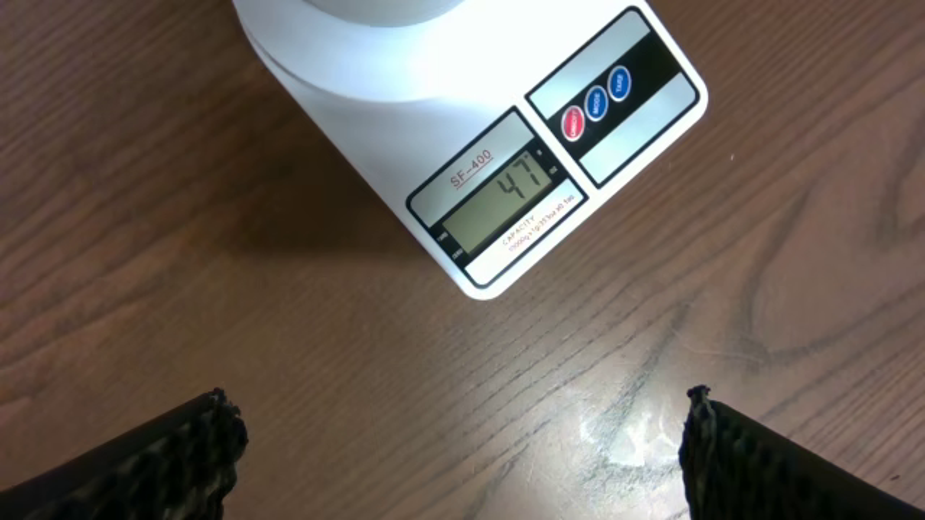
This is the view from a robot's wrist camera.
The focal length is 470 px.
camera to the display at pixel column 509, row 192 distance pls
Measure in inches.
8.5 in.

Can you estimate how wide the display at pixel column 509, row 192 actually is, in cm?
1.9 cm.

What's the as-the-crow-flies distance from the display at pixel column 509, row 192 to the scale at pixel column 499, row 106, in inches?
1.5 in.

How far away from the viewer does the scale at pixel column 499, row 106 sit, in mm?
213 mm.

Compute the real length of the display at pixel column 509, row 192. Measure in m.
0.051 m.

